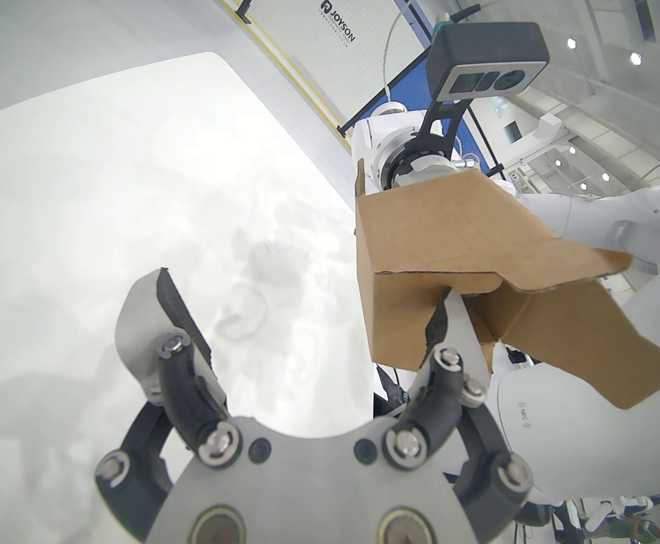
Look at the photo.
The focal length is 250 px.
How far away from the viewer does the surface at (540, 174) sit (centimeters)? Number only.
457.9

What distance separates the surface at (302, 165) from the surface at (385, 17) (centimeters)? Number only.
263.0

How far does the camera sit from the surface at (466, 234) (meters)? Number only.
0.121

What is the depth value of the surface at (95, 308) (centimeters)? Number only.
19.0

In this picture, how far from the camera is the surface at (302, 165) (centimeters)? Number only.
57.6

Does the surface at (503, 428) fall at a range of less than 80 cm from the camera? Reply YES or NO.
YES

